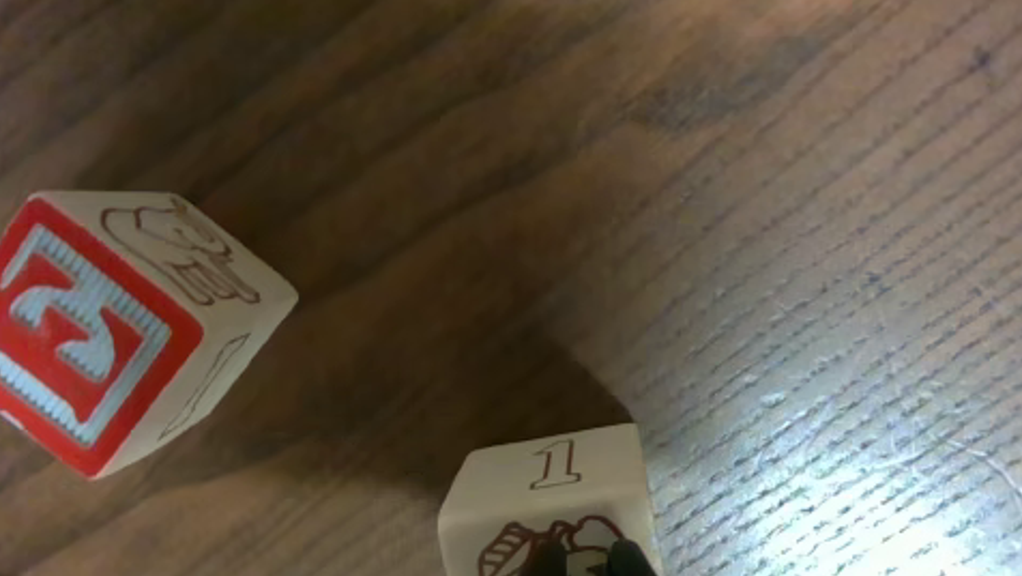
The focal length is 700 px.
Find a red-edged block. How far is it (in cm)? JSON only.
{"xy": [74, 342], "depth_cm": 9.4}
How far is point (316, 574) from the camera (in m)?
0.132
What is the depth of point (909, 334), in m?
0.119
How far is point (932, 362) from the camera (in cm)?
11.9
